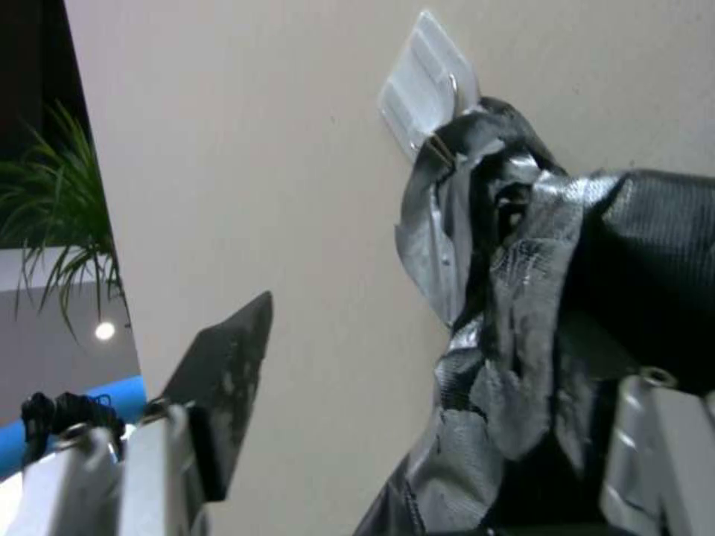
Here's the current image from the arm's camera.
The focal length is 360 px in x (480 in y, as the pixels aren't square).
Please compute the straight-line distance between the spot at [354, 171] and the spot at [179, 249]. Measure in centimeters. Return JSON. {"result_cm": 31.0}
Please compute the straight-line distance between the spot at [170, 304] and the spot at [270, 482]. Measure in centimeters. Return JSON. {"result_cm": 26.0}
Please compute the straight-line distance between the spot at [328, 381] and the spot at [311, 365]. Measure in centimeters. Return JSON. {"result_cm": 1.7}
